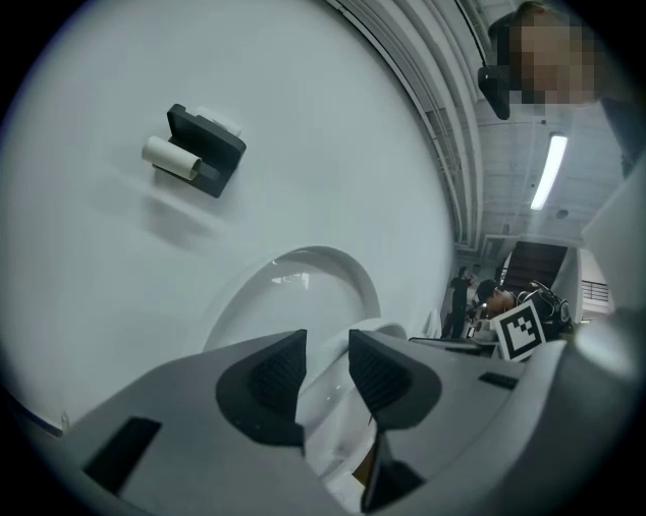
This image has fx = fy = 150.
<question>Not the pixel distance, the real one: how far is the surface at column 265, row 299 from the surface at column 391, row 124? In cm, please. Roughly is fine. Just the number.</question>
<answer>112</answer>
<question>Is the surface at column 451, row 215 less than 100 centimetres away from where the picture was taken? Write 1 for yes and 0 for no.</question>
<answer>0</answer>
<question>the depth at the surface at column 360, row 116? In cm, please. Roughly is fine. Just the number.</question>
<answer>53</answer>
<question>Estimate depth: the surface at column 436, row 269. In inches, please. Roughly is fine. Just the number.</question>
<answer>64</answer>
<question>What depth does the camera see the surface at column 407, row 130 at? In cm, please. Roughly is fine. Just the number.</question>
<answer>86</answer>
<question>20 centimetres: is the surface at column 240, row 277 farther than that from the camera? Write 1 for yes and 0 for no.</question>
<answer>0</answer>
